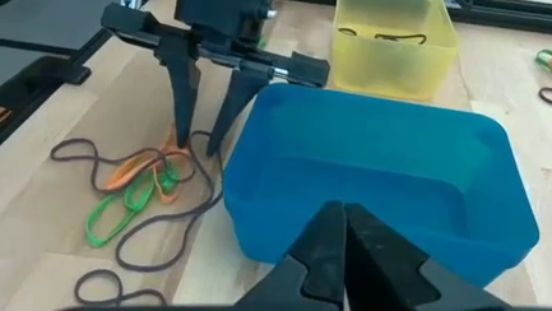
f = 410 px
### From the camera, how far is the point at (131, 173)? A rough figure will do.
33 cm

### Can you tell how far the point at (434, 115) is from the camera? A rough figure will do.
31 cm

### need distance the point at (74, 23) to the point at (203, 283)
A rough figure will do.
242 cm

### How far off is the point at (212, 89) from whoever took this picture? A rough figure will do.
43 cm

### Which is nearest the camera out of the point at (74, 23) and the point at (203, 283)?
The point at (203, 283)

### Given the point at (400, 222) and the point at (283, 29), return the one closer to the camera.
The point at (400, 222)

